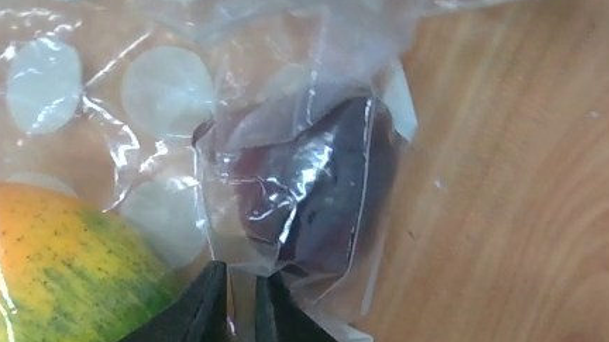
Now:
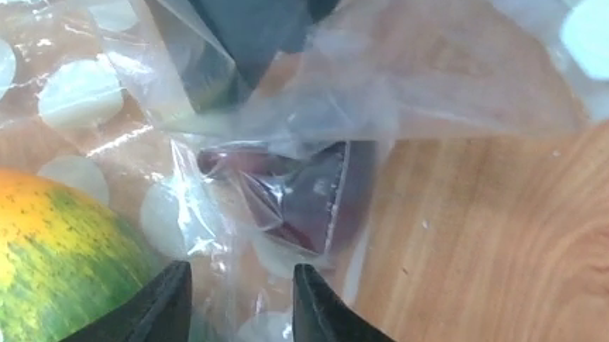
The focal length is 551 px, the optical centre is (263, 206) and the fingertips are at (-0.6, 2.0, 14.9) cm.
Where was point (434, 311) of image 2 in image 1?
[438, 281]
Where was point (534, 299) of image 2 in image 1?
[550, 273]
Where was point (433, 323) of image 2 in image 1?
[435, 293]
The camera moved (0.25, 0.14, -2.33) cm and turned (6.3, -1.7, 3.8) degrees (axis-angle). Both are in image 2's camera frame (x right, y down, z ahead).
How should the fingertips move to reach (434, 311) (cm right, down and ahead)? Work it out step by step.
Match in image 1: (438, 281)
Lens distortion: small
Without the rotation = (438, 281) rotated by (-6.3, 1.7, -3.8) degrees = (467, 332)
Parallax in x = 467 - 434 = 33 px
Pixels from centre = 467 - 263 = 204 px
Depth = (focal length * move right - pixels from centre * move ahead) / parallax = (551 * 0.25 - 204 * (-2.33)) / 33 = (137.75 - (-475.32)) / 33 = 613.07 / 33 = 18.6 cm
Right of the camera = (x - centre x) * depth / focal length = (434 - 263) * 18.6 / 551 = 5.8 cm
Down from the camera = (y - centre y) * depth / focal length = (311 - 206) * 18.6 / 551 = 3.5 cm
From the fingertips = (right, down, depth) - fingertips = (5.8, 3.5, 18.6) - (-0.6, 2.0, 14.9) = (6.4, 1.5, 3.7) cm
If I closed now, would that point be between the fingertips? no
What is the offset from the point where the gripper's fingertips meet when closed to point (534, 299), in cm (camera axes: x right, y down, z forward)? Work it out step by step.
Match in image 1: (550, 273)
Lens distortion: small
Without the rotation = (550, 273) rotated by (-6.3, 1.7, -3.8) degrees = (583, 317)
Parallax in x = 583 - 534 = 49 px
Pixels from centre = 583 - 263 = 320 px
Depth = (focal length * move right - pixels from centre * move ahead) / parallax = (551 * 0.25 - 320 * (-2.33)) / 49 = (137.75 - (-745.6)) / 49 = 883.35 / 49 = 18.0 cm
Right of the camera: about 9.0 cm
Down from the camera: about 3.1 cm
From the fingertips = (right, down, depth) - fingertips = (9.0, 3.1, 18.0) - (-0.6, 2.0, 14.9) = (9.6, 1.1, 3.1) cm
If I closed now, would that point be between the fingertips? no
